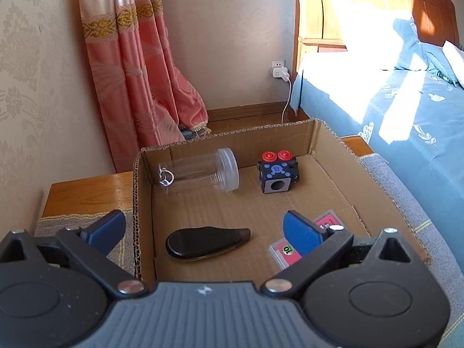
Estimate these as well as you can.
[request] distance the open cardboard box near (332, 135) and the black oval case near (206, 242)
(in mm) Number only.
[reply] 208
[request] How long is it, the black oval case near (206, 242)? (in mm) Number only.
[reply] 87
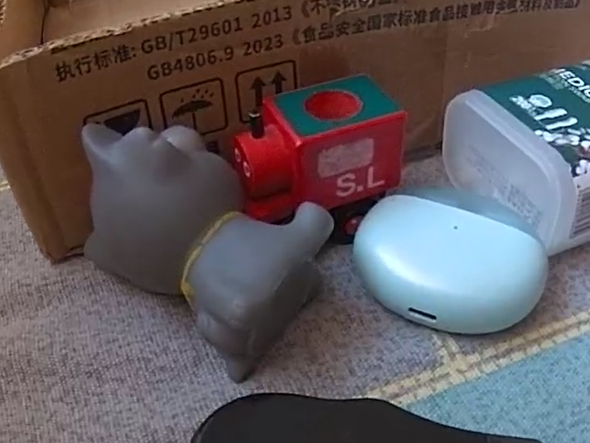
[request] distance the red toy train near (327, 153) and the grey rubber animal near (191, 219)
(in mm) Number only.
[reply] 44
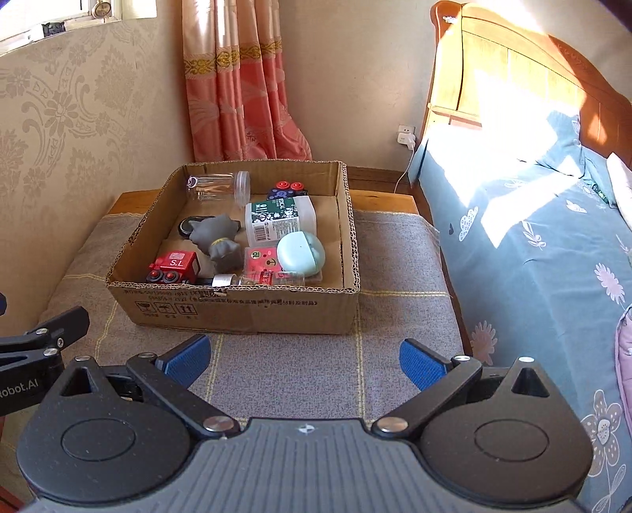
[request] distance the cloth near (300, 374) and the pale blue round case near (301, 252)
(in mm) Number only.
[reply] 125
